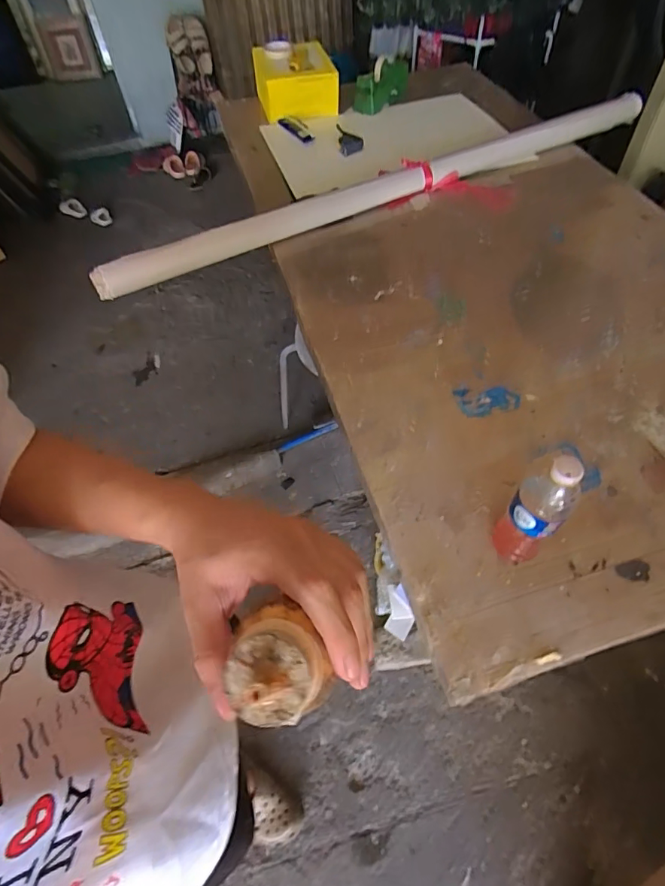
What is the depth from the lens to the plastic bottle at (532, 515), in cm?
56.9
